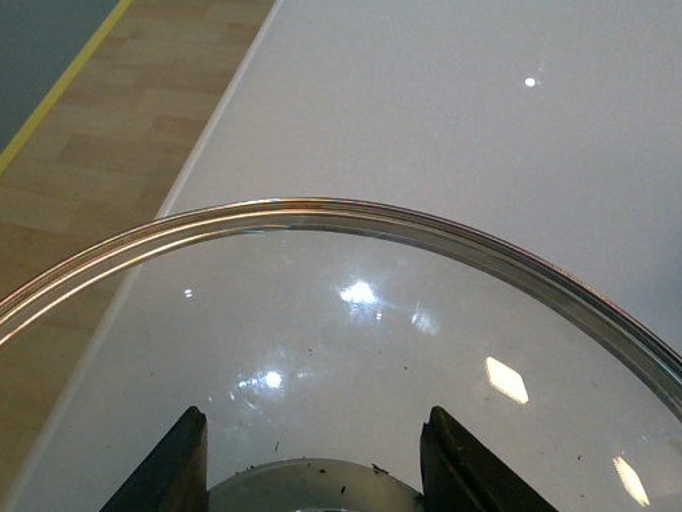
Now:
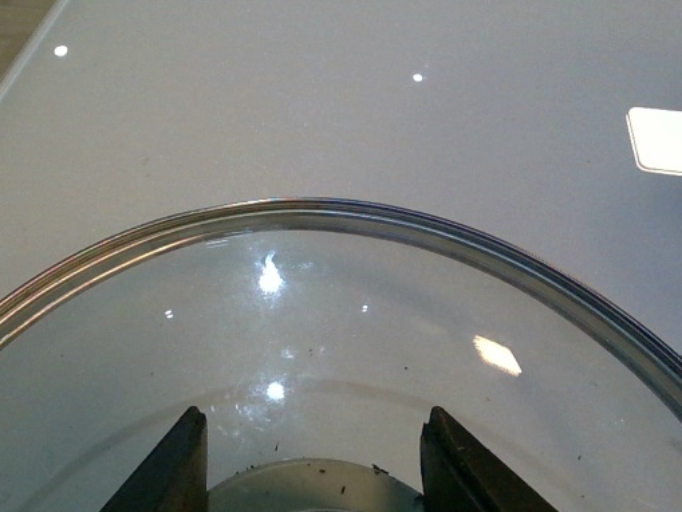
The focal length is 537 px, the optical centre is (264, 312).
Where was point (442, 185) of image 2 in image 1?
hidden
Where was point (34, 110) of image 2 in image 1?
[197, 203]
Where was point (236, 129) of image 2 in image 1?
hidden
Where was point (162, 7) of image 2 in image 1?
[287, 114]
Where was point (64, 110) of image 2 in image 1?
[218, 203]
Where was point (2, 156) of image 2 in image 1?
hidden
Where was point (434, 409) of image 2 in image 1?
on the gripper
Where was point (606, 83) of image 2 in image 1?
[640, 187]
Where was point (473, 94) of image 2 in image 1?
[525, 195]
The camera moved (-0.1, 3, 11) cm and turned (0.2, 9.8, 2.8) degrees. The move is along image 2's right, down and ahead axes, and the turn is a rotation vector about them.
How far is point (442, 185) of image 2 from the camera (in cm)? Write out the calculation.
Match in image 1: hidden, so can't triangulate
Depth ≈ 25.1 cm
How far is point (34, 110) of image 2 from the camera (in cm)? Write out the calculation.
Match in image 1: (197, 203)
Lens distortion: small
With the camera's turn undone = (197, 203) rotated by (-0.2, -9.8, -2.8) degrees = (95, 207)
Parallax in y = 207 − 110 = 97 px
Pixels from centre = 207 − 312 = -105 px
Depth = (focal length × move down − pixels from centre × move ahead) / parallax = (537 × 3 − (-105) × 11) / 97 = (1611 − (-1155)) / 97 = 2766 / 97 = 28.5 cm
